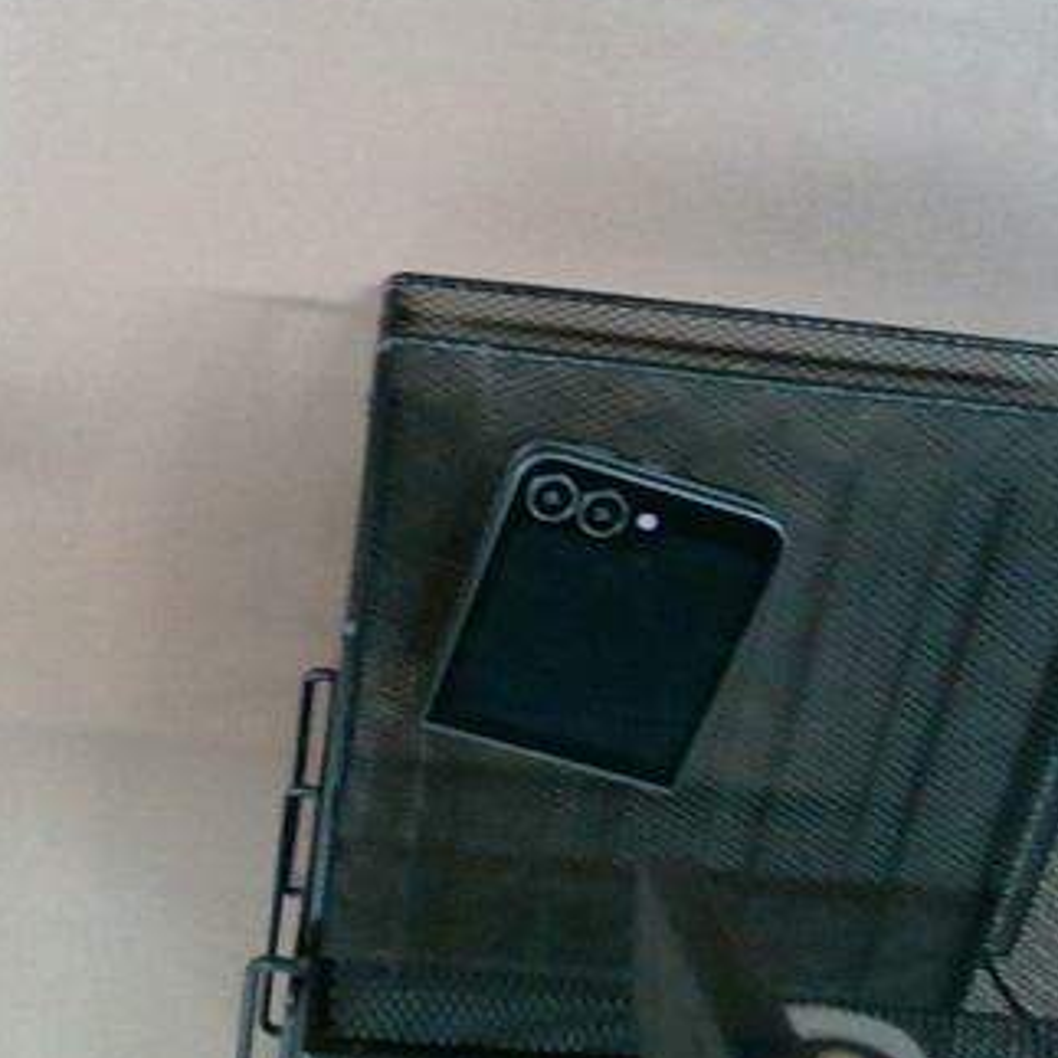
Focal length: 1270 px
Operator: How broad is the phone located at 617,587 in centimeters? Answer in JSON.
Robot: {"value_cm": 7.1}
